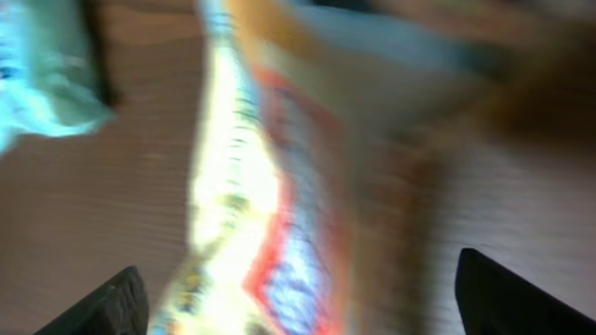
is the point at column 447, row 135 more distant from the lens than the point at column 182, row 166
No

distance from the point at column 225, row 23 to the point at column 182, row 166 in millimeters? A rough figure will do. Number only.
69

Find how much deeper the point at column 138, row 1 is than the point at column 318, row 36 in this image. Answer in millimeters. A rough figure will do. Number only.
37

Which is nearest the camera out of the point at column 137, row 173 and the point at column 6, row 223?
point at column 137, row 173

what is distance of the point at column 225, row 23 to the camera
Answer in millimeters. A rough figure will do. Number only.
155

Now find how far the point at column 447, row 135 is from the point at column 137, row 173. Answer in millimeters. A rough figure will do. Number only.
146

